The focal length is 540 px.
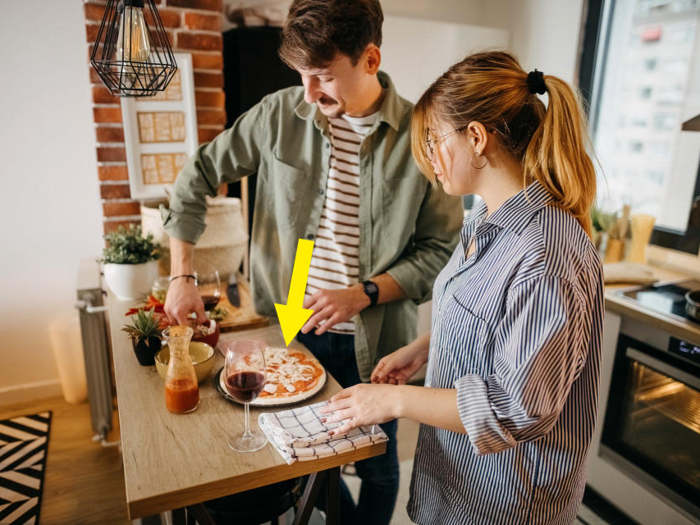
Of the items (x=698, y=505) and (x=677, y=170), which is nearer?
(x=698, y=505)

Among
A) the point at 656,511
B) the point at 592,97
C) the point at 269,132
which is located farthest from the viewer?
the point at 592,97

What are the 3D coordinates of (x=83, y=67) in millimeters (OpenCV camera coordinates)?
(-1208, -883, 2444)

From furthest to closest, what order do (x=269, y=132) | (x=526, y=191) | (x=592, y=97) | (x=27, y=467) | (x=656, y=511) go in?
(x=592, y=97) → (x=27, y=467) → (x=656, y=511) → (x=269, y=132) → (x=526, y=191)

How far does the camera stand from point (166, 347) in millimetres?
1324

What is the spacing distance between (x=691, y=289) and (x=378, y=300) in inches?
54.4

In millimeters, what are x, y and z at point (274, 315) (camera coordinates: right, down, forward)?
(-238, 167, 1699)

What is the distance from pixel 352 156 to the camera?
153 centimetres

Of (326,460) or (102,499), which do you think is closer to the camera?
(326,460)

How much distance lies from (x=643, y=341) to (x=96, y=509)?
2.10 meters

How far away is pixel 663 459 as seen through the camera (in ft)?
6.25

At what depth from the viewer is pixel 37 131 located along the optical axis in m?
2.45

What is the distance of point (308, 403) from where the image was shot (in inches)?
47.7

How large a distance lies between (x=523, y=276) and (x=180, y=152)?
5.98 feet

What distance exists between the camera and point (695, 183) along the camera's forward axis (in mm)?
2241

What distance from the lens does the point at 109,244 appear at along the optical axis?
6.78ft

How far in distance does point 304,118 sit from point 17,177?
1.68 meters

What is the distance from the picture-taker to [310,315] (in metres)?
1.38

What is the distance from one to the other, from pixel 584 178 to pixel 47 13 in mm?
2414

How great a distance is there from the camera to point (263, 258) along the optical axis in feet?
5.33

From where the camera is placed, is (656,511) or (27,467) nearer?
(656,511)

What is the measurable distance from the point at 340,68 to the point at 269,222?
52 centimetres

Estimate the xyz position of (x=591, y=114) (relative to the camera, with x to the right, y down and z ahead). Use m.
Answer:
(1.21, -0.74, 2.71)
